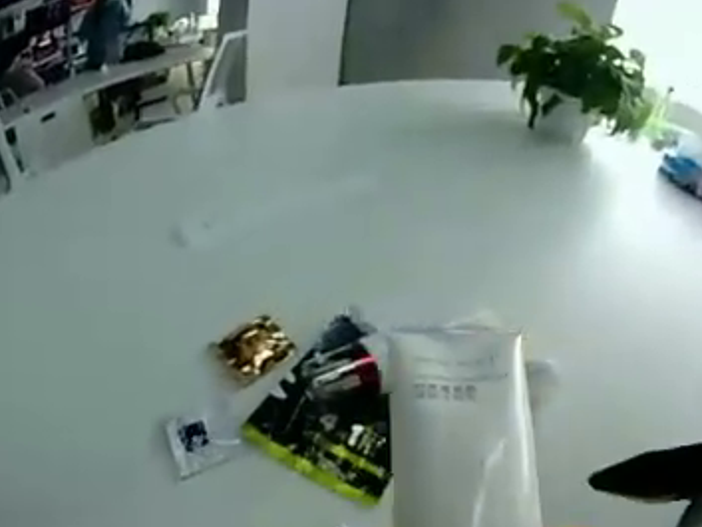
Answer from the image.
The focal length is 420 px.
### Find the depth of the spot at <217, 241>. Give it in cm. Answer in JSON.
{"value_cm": 51.7}

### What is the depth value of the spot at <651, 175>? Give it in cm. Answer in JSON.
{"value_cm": 84.2}

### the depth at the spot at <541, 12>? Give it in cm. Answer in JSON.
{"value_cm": 218.5}

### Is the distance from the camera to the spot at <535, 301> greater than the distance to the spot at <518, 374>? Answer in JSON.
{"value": true}

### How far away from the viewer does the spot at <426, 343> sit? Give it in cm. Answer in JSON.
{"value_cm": 12.8}

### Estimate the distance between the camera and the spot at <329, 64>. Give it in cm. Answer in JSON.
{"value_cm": 294.0}

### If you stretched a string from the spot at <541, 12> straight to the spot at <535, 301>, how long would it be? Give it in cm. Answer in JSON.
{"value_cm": 261.5}

